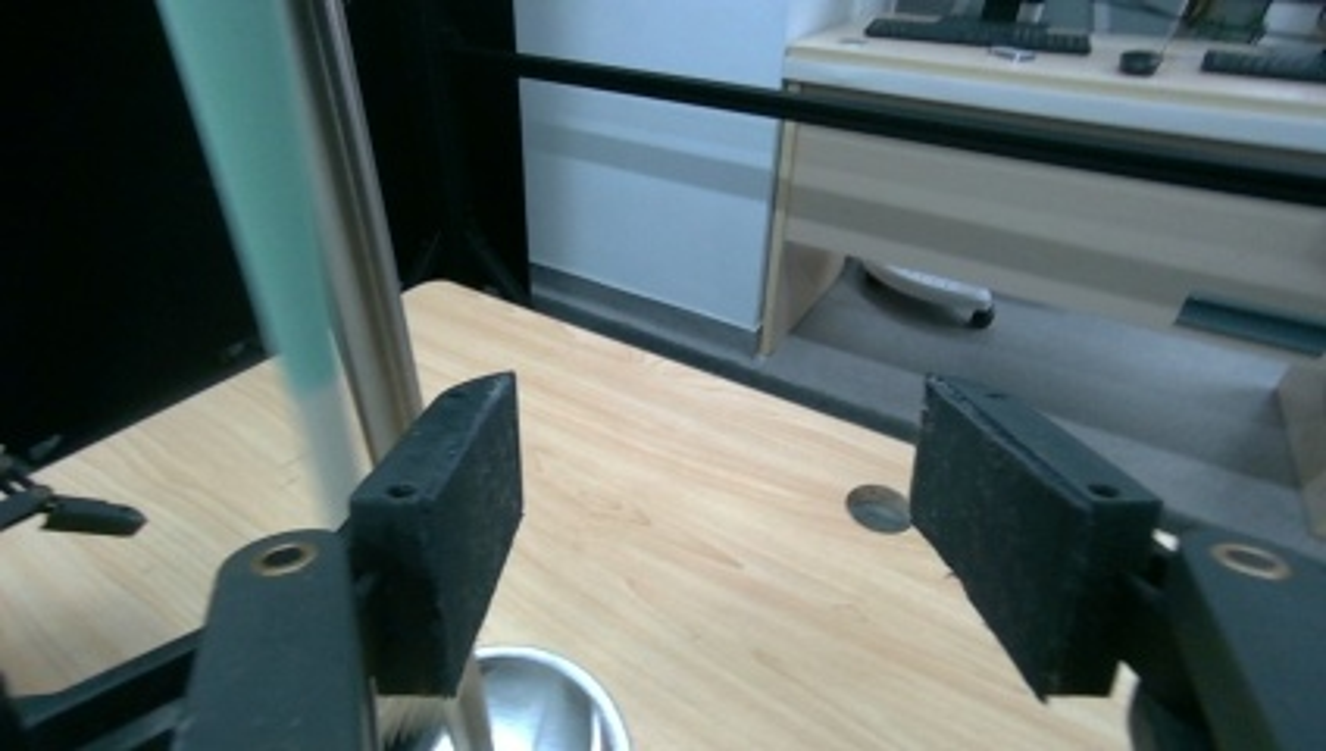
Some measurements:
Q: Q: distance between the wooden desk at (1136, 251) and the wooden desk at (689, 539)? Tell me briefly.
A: It's about 1196 mm.
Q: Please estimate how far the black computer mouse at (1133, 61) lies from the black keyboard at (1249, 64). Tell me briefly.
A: The distance is about 178 mm.
